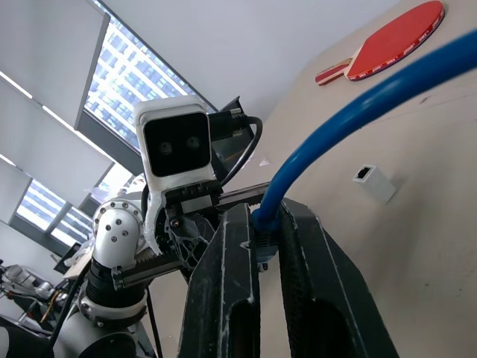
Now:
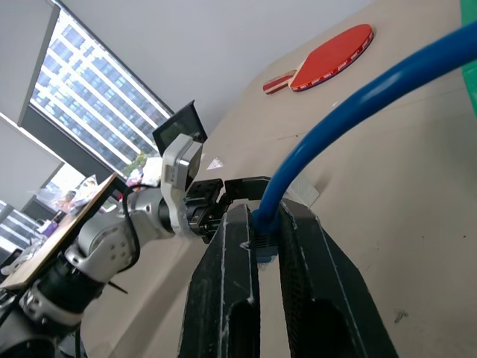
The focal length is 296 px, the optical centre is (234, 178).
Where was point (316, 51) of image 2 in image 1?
[374, 35]
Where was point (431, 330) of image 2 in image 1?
out of view
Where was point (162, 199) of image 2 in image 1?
moved
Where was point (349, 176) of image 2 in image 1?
[434, 171]
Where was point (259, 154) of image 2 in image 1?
hidden
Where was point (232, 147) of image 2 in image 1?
[285, 142]
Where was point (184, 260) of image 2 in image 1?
hidden
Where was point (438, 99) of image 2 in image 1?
out of view
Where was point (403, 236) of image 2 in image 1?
out of view
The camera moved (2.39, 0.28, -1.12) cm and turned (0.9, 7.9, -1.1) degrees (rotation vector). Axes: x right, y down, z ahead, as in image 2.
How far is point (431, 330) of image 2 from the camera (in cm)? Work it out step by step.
Match in image 1: out of view, so can't triangulate
Estimated depth ≈ 14.8 cm
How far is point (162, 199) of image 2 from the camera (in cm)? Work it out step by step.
Match in image 1: it moved, so can't triangulate
Estimated depth ≈ 32.2 cm
